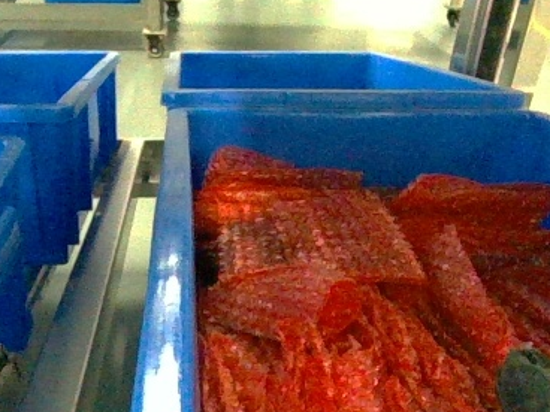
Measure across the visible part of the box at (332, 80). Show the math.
Real span ≈ 35.9 cm
Edge pixels: (166, 79), (485, 82)
Span in pixels = √((485 − 166)² + (82 − 79)²) = 319 px
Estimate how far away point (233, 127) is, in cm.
55.8
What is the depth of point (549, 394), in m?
0.088
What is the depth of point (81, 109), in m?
0.595
